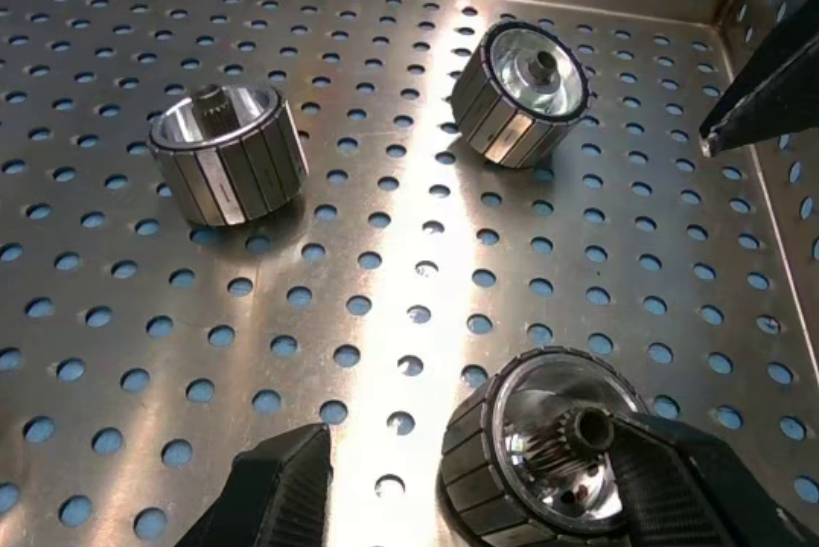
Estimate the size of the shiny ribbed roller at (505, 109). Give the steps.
Physical size ≈ 3.9 cm
Opposite edges: (475, 147), (560, 41)
Size in the image = √((560 - 475)² + (147 - 41)²) = 136 px
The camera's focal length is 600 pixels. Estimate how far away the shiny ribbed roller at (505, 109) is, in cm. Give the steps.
Depth = focal length × physical size / size in the image = 600 × 3.9 / 136 = 17.2 cm
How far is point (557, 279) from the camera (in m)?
0.16
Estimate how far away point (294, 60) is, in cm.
20.5
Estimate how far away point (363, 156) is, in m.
0.18
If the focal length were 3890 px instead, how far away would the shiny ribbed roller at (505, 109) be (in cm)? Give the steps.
Depth = focal length × physical size / size in the image = 3890 × 3.9 / 136 = 111.6 cm
